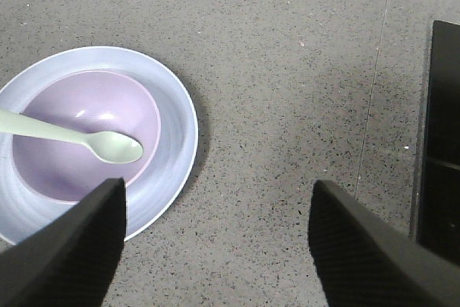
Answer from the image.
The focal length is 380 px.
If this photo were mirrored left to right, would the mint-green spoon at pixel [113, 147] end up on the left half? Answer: no
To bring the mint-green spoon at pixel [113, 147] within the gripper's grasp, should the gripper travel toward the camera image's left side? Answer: yes
